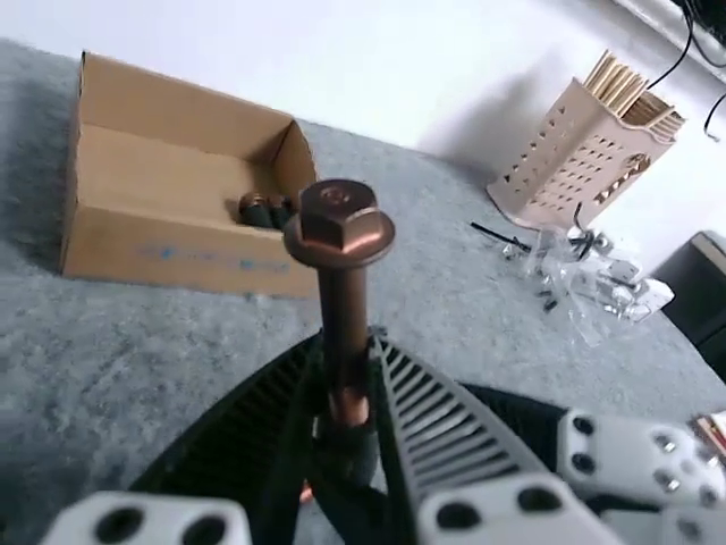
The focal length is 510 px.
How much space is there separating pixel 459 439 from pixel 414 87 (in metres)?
0.539

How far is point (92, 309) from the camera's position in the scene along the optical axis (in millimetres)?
260

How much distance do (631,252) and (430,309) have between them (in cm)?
44.5

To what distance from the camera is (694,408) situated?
0.511m

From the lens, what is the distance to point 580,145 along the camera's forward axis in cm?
61.4

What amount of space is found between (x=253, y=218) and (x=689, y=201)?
1105 mm

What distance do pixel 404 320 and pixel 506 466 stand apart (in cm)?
30.0

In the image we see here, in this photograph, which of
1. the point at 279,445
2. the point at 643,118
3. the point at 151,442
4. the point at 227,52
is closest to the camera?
the point at 279,445

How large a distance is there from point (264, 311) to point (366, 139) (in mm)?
319

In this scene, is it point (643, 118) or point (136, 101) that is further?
point (643, 118)

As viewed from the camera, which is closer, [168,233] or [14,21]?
[168,233]

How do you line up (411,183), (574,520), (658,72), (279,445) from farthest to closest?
(658,72) > (411,183) > (279,445) > (574,520)

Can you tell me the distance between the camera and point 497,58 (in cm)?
59.3

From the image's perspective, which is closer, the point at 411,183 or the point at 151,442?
the point at 151,442

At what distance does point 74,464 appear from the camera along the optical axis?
207 mm

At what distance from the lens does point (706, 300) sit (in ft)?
5.033

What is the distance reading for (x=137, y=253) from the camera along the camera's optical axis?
26.9cm

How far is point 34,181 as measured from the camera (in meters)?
0.302

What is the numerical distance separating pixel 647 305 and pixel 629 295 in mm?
30

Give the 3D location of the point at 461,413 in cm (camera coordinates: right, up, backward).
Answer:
(1.7, -2.5, -9.0)

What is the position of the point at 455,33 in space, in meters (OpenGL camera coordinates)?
(0.098, 0.254, -0.545)

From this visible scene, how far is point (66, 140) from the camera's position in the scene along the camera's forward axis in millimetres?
339

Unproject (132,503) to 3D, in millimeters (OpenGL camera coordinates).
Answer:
(-34, -34, -75)
